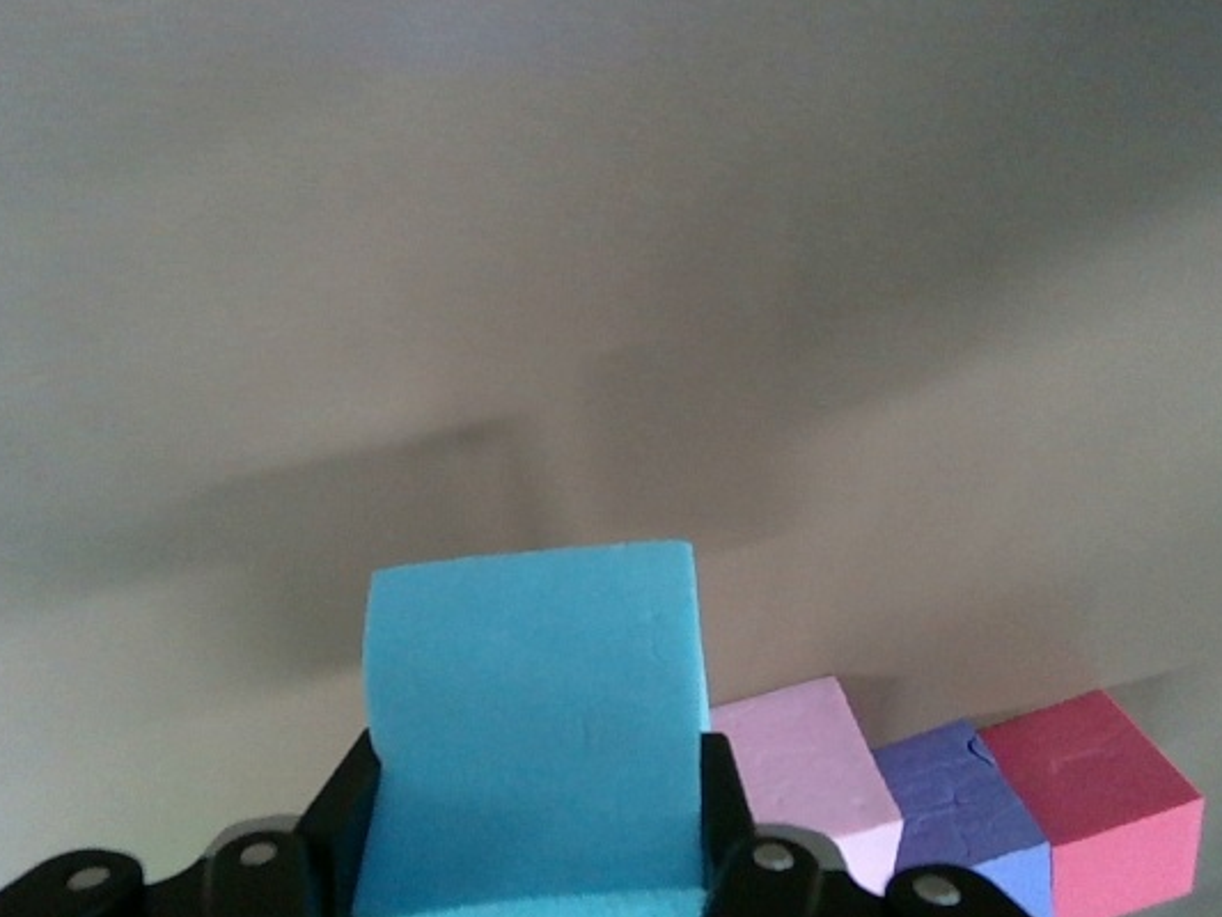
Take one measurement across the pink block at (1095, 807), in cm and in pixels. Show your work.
True span ~ 5.8 cm
Opposite edges: (1041, 828), (1183, 775)
Span in the image = sqrt((1183 - 1041)**2 + (828 - 775)**2) = 152 px
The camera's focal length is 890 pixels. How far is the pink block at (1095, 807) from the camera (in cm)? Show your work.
Distance = focal length * true span / span in the image = 890 * 5.8 / 152 = 34.0 cm
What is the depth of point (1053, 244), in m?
0.228
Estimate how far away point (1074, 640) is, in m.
0.346
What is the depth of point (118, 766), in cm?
28.1
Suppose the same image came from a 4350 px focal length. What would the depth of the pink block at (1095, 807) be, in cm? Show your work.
Distance = focal length * true span / span in the image = 4350 * 5.8 / 152 = 166.0 cm
